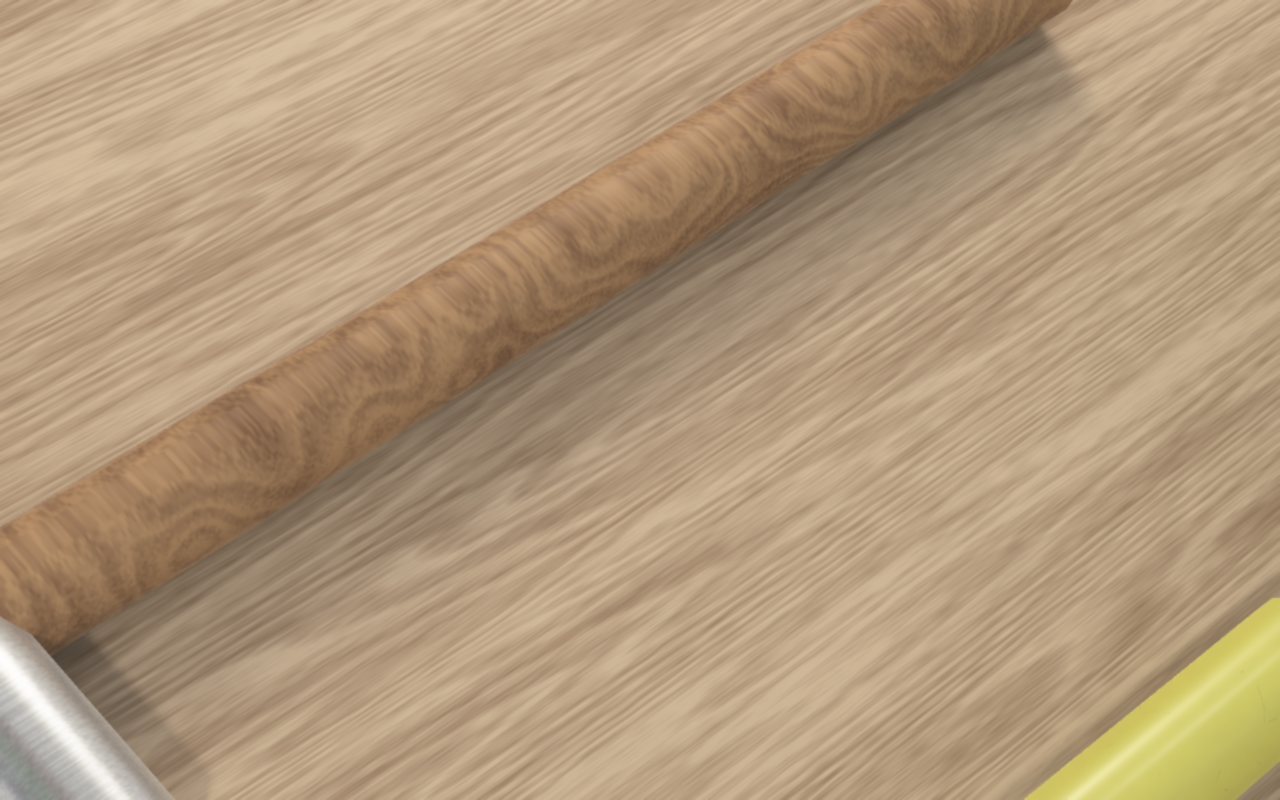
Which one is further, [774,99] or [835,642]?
[774,99]

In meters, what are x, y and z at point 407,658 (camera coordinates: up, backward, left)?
(-0.049, -0.460, 0.044)

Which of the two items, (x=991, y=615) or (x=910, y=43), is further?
(x=910, y=43)

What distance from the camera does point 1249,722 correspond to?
45.0cm

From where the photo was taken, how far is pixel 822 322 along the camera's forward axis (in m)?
0.526

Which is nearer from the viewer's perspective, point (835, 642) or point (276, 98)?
point (835, 642)

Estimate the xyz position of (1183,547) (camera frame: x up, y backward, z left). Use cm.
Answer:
(-3.1, -50.3, -11.4)

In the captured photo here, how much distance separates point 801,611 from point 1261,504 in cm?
10.8

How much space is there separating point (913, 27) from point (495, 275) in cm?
12.6

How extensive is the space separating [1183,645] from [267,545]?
0.607 feet

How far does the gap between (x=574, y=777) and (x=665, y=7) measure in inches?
8.26

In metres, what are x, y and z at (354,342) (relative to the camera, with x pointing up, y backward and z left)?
(0.011, -0.472, 0.056)

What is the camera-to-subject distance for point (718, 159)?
20.38 inches

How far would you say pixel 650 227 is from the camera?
1.663ft

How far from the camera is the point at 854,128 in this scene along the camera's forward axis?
541mm

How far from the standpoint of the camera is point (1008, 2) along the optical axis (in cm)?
56.5

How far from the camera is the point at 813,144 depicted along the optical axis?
0.533m

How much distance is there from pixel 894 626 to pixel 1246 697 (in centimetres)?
7.0

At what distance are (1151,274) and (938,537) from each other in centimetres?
9.6

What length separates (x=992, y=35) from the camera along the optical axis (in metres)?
0.564

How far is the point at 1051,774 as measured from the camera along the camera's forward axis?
0.466 m
